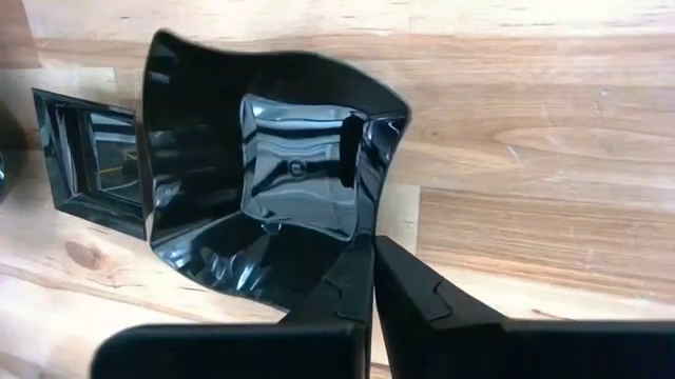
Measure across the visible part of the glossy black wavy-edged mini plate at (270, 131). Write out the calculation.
Actual size ~ 9.0 cm
Edges: (222, 290), (288, 52)
Size in the image = sqrt((288 - 222)**2 + (290 - 52)**2) = 247 px
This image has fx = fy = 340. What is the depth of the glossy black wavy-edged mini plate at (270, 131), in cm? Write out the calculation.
Distance = focal length * actual size / size in the image = 340 * 9.0 / 247 = 12.4 cm
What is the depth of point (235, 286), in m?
0.128
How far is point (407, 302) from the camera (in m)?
0.067
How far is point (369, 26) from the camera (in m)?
0.117
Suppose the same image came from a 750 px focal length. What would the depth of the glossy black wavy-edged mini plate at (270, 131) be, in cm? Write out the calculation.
Distance = focal length * actual size / size in the image = 750 * 9.0 / 247 = 27.3 cm
